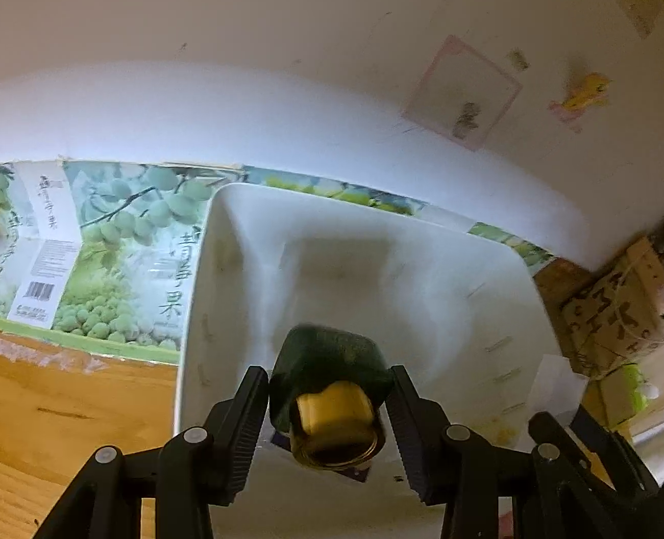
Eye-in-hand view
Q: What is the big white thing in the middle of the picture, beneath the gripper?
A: It is an open white plastic bin.
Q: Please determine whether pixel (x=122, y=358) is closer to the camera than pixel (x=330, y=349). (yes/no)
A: no
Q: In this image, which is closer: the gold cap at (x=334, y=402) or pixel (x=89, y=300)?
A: the gold cap at (x=334, y=402)
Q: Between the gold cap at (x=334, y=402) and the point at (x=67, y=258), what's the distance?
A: 11.2 inches
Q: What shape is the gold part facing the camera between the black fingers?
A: It is a short cylinder with a round rim.
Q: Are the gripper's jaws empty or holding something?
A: Holding something
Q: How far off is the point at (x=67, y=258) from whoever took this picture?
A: 8.5 inches
